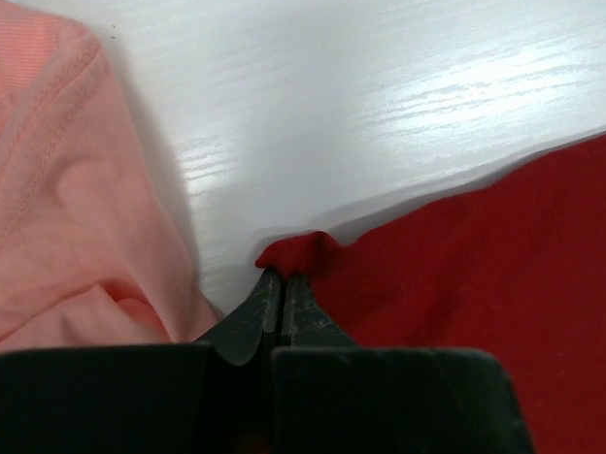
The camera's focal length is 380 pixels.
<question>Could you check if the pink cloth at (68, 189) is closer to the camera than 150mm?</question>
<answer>Yes.</answer>
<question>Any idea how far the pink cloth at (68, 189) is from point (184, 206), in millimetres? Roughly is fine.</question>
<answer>approx 38mm</answer>
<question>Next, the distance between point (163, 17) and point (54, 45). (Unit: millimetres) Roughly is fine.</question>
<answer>35mm or so.</answer>
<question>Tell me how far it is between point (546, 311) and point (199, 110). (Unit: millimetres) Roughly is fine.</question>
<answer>About 157mm, straight-line.</answer>
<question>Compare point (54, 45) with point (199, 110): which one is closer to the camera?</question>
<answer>Point (54, 45) is nearer the lens.</answer>
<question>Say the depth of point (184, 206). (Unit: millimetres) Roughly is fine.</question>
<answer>Its depth is about 140mm.</answer>
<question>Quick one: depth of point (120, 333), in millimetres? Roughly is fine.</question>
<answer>126mm, roughly.</answer>
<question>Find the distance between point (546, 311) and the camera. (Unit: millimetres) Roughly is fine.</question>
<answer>Around 154mm.</answer>
